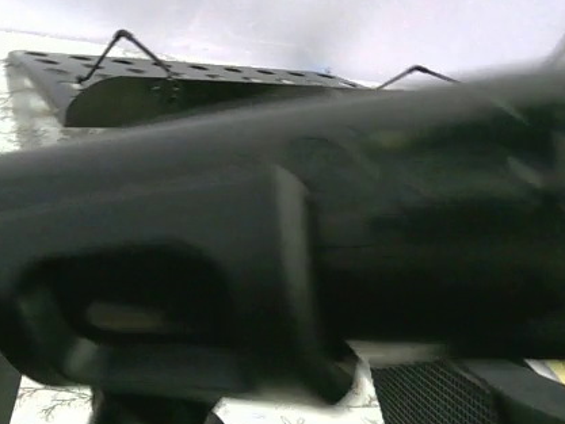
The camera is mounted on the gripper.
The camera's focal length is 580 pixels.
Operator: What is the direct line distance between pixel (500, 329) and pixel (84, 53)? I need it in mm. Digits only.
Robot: 604
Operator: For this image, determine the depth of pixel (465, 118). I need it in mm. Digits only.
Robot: 64
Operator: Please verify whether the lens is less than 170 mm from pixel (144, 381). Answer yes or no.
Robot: yes
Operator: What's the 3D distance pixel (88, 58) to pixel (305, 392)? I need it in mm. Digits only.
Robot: 562
